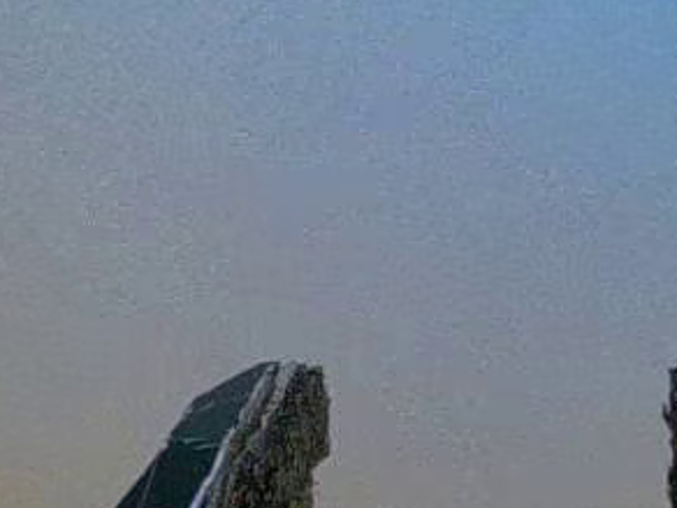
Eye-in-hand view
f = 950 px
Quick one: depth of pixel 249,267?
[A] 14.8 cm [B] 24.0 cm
[B] 24.0 cm

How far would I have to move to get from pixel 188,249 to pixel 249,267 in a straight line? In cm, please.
1.6 cm

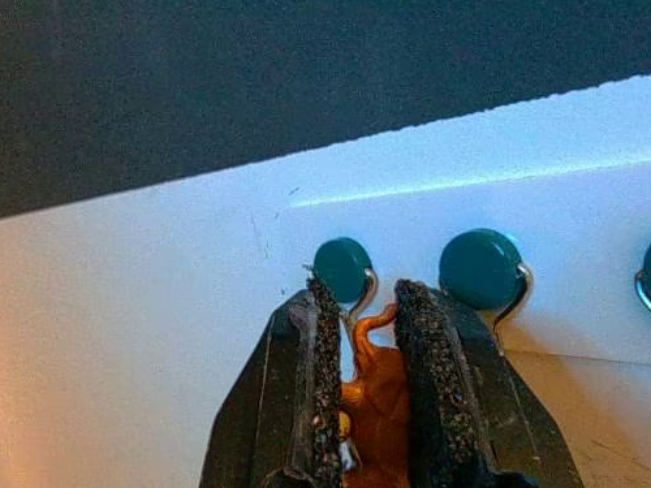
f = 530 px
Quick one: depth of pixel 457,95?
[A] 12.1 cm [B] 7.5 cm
[A] 12.1 cm

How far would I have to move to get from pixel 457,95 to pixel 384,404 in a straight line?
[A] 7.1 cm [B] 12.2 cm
[A] 7.1 cm

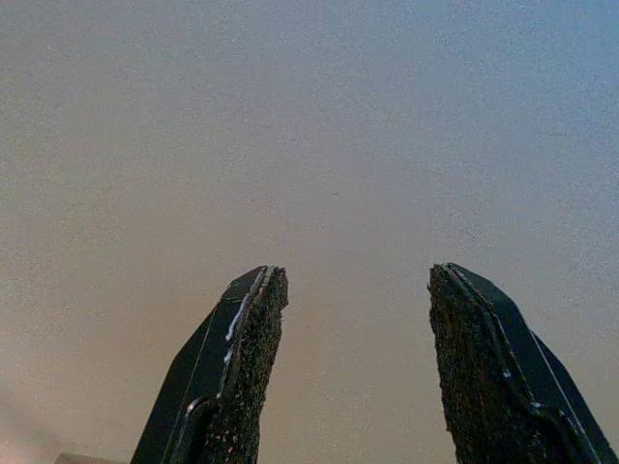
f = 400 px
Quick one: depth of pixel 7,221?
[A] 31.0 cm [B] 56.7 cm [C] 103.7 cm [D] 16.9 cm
[A] 31.0 cm

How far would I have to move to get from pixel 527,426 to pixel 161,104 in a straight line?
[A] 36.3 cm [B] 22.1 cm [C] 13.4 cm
[B] 22.1 cm

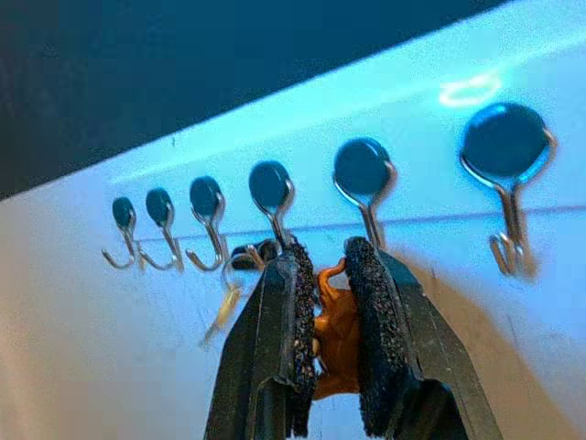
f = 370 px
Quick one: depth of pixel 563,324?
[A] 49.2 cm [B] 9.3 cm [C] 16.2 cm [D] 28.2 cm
[B] 9.3 cm

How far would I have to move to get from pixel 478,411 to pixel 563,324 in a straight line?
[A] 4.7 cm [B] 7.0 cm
[A] 4.7 cm

